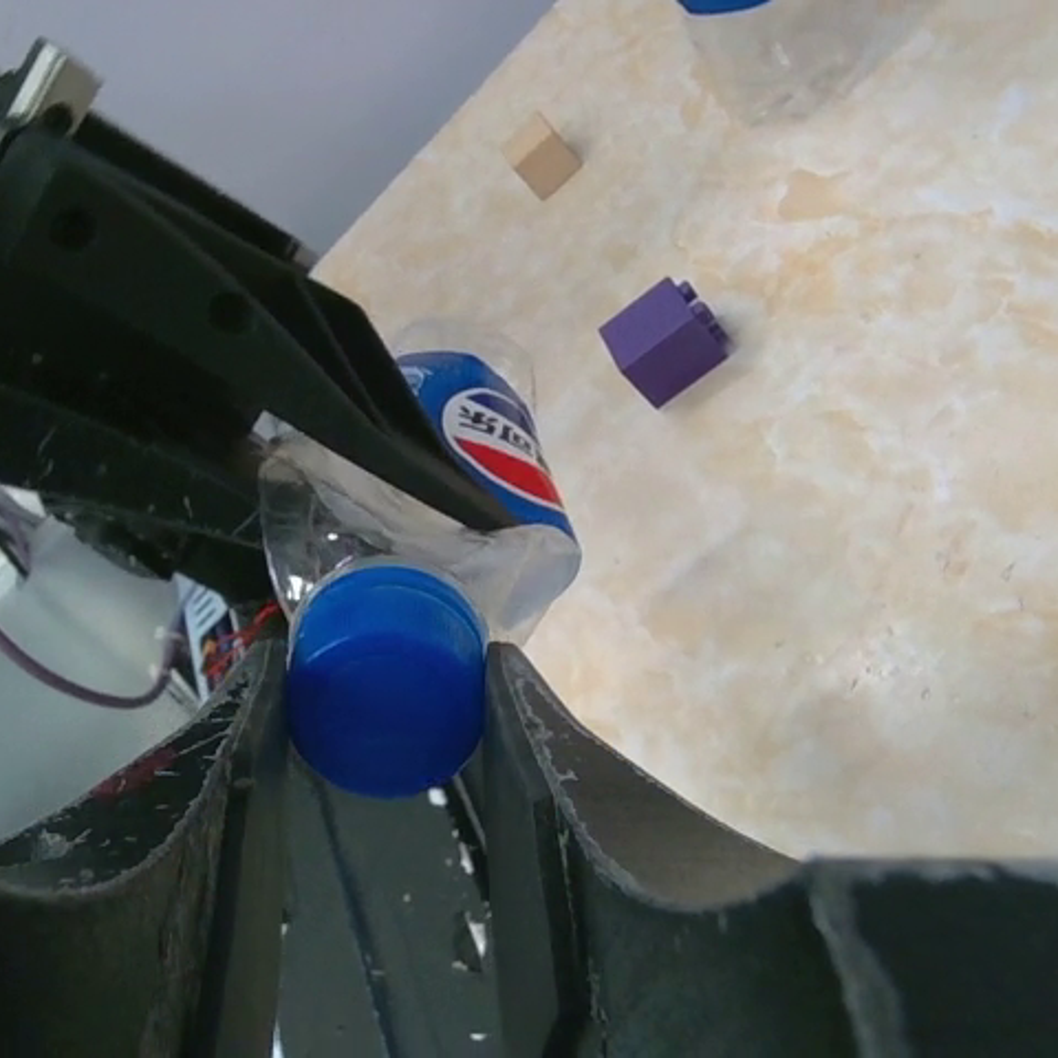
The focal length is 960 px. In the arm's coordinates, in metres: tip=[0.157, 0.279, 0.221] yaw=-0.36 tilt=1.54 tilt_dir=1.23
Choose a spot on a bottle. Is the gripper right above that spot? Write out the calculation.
Bottle: pixel (402, 589)
Going straight down, the gripper lands at: (394, 666)
Offset right in the image ≈ 0.010 m
Offset up in the image ≈ 0.005 m
Image right, in the arm's axes = (cos(yaw), sin(yaw)) = (cos(-0.36), sin(-0.36)) = (0.936, -0.352)
Image up, in the arm's axes = (-sin(yaw), cos(yaw)) = (0.352, 0.936)
Move = offset right · image right + offset up · image up = 0.010 · (0.936, -0.352) + 0.005 · (0.352, 0.936) = (0.011, 0.001) m
New position = tip + move = (0.157, 0.279) + (0.011, 0.001) = (0.168, 0.280) m
Distance to move = √(0.011² + 0.001²) = 0.011 m
Lined up (within 0.02 m)? 0.011 < 0.02, so yes
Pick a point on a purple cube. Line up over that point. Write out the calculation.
Purple cube: pixel (668, 342)
Going straight down, the gripper lands at: (394, 666)
Offset right in the image ≈ 0.001 m
Offset up in the image ≈ 0.233 m
Image right, in the arm's axes = (cos(yaw), sin(yaw)) = (cos(-0.36), sin(-0.36)) = (0.936, -0.352)
Image up, in the arm's axes = (-sin(yaw), cos(yaw)) = (0.352, 0.936)
Move = offset right · image right + offset up · image up = 0.001 · (0.936, -0.352) + 0.233 · (0.352, 0.936) = (0.083, 0.218) m
New position = tip + move = (0.157, 0.279) + (0.083, 0.218) = (0.240, 0.497) m
Distance to move = √(0.083² + 0.218²) = 0.233 m
Already lined up (within 0.02 m)? 0.233 ≥ 0.02, so no
